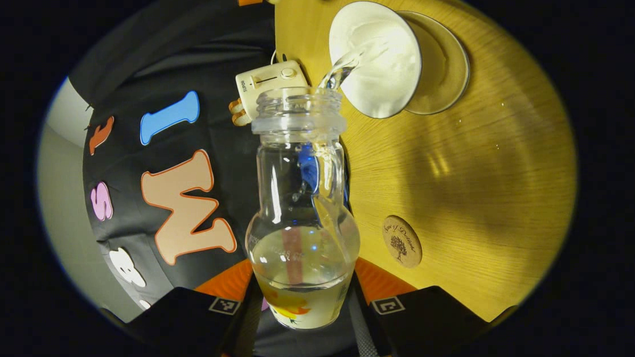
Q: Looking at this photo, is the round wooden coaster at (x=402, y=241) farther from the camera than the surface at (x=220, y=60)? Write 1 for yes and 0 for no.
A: 0
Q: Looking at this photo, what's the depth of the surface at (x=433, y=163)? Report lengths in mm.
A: ~148 millimetres
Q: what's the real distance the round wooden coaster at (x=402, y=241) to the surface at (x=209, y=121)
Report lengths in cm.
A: ~62.5 centimetres
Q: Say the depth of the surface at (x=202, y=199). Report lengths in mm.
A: ~474 millimetres
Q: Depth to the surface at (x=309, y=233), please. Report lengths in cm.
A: ~8.3 centimetres
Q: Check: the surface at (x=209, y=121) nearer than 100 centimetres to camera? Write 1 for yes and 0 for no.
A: 1
